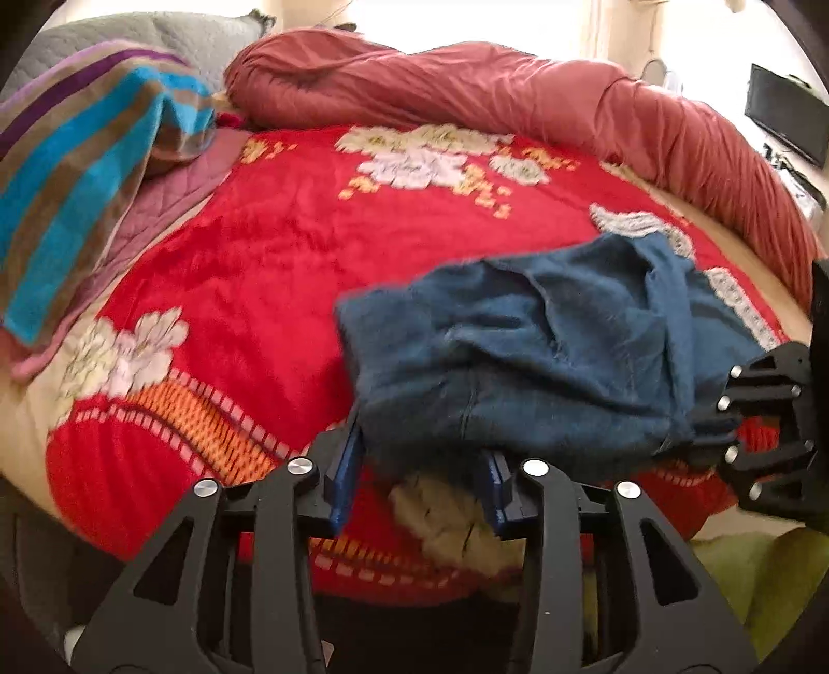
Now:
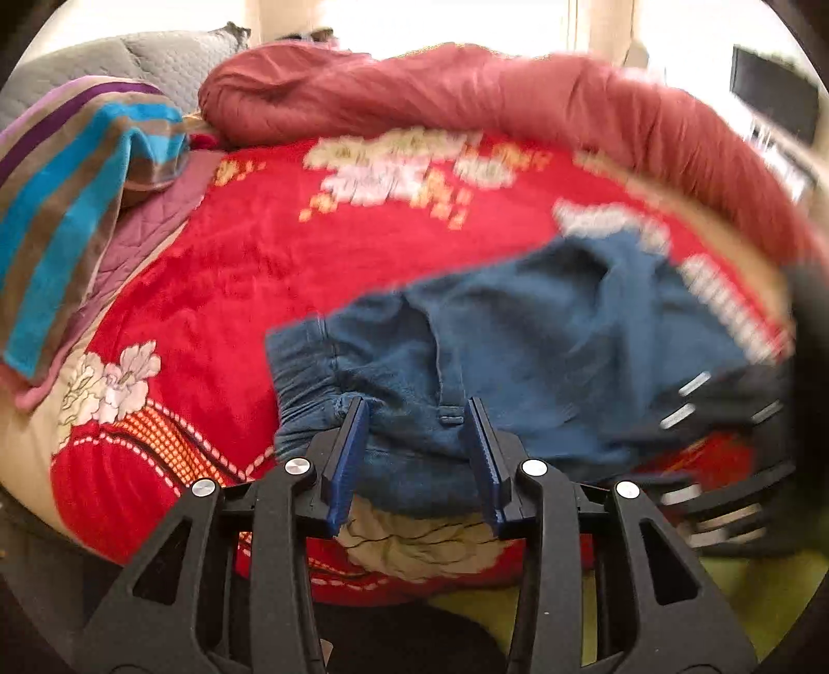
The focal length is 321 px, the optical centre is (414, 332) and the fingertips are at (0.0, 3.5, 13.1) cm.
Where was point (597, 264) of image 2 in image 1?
[641, 261]
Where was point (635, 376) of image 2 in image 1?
[681, 367]
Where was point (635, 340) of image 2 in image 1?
[679, 335]
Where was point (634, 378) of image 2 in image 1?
[680, 369]
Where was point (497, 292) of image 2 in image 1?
[562, 278]
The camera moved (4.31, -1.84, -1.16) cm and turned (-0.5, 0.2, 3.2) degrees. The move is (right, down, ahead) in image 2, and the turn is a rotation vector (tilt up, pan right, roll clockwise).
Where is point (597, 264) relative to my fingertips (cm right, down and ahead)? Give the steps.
In image 1: (641, 261)
Lens distortion: too large to triangulate
Estimated depth ≈ 25.7 cm
Right of the camera ≈ 16.9 cm
Down from the camera ≈ -6.3 cm
From the fingertips = (right, down, depth) − fingertips = (16.9, -6.3, 25.7) − (0.0, 3.5, 13.1) = (16.9, -9.8, 12.6) cm
Would closing now pinch that exact spot? no
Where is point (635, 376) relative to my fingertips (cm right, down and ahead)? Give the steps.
In image 1: (681, 367)
Lens distortion: too large to triangulate
Estimated depth ≈ 18.7 cm
Right of the camera ≈ 15.7 cm
Down from the camera ≈ 3.1 cm
From the fingertips = (right, down, depth) − fingertips = (15.7, 3.1, 18.7) − (0.0, 3.5, 13.1) = (15.7, -0.4, 5.6) cm
Would closing now pinch that exact spot? no
